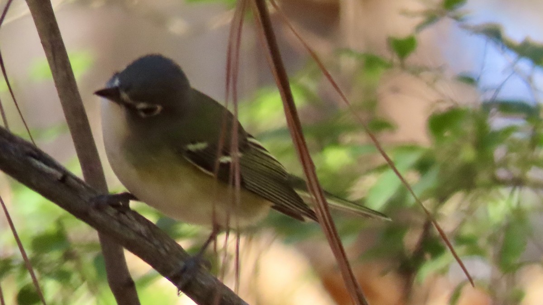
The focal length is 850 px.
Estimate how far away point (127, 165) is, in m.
0.29
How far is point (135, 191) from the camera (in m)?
0.29
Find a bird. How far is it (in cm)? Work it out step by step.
Position in the image: (194, 153)
Endpoints: (94, 92), (388, 218)
Span in the image = sqrt((388 - 94)^2 + (218 - 92)^2) = 320 px
Actual span: about 11.2 cm
Distance from the camera = focal length * actual span / span in the image = 850 * 11.2 / 320 = 29.8 cm
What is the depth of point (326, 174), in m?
0.36
